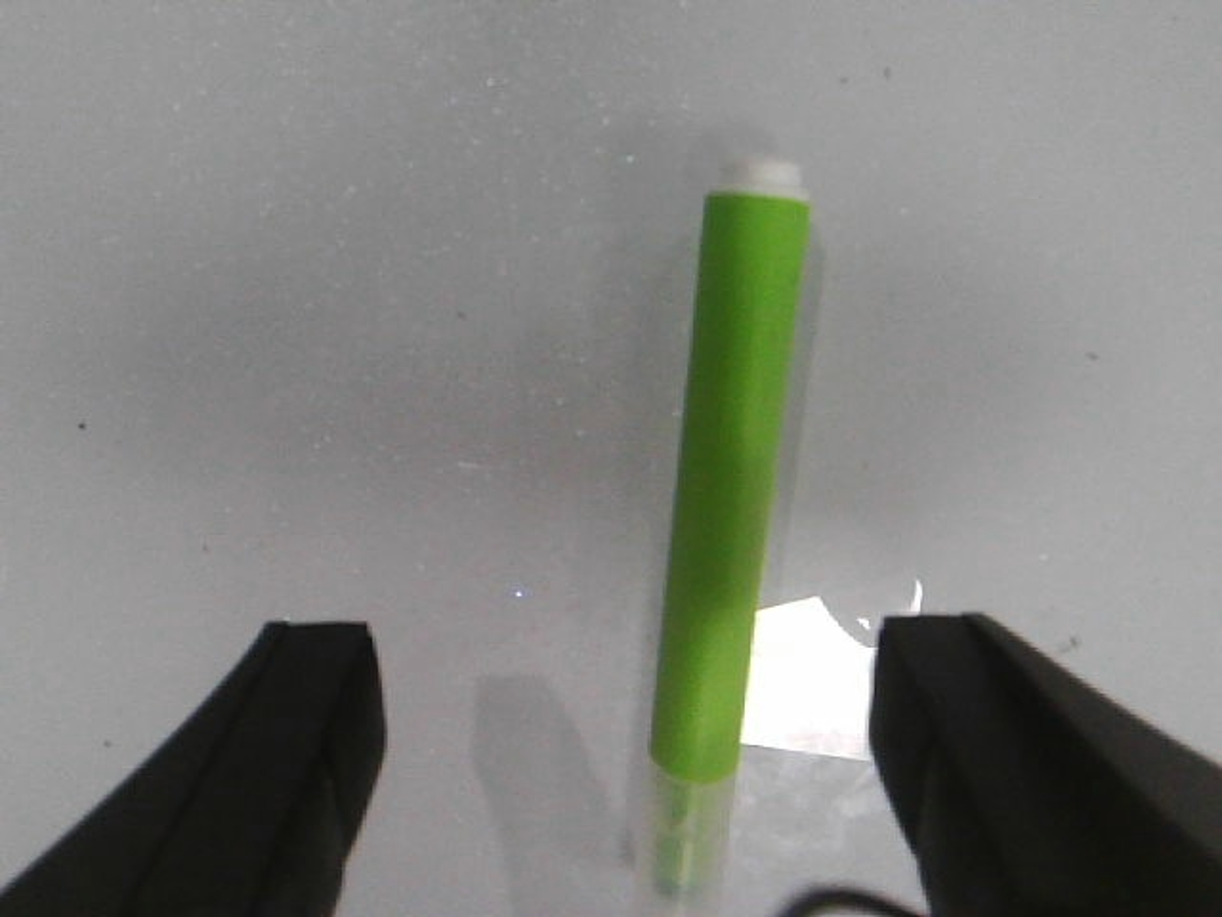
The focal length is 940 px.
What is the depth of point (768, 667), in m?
0.161
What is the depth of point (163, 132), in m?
0.153
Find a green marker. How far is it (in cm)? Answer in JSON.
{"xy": [757, 218], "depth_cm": 13.4}
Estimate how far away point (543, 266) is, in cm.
15.2
